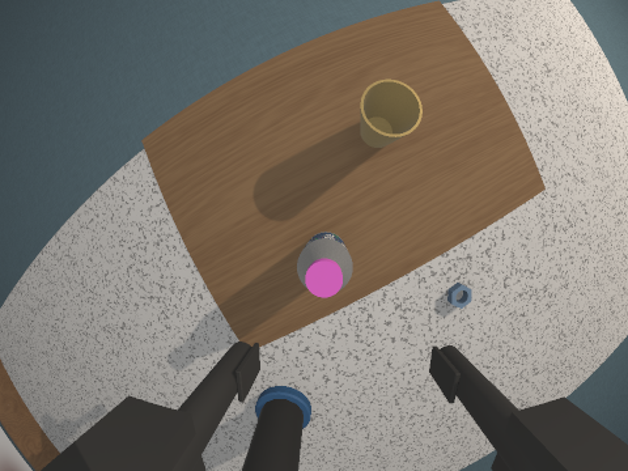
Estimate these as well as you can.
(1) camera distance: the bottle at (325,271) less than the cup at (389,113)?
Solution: yes
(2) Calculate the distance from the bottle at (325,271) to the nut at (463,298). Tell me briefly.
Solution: Going straight from the bottle at (325,271) to the nut at (463,298) covers 26.9 centimeters.
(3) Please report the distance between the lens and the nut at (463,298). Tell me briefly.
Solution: In this image, the depth of the nut at (463,298) is roughly 38.0 centimeters.
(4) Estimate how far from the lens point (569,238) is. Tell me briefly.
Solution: From where the picture was taken, point (569,238) is about 37.0 centimeters away.
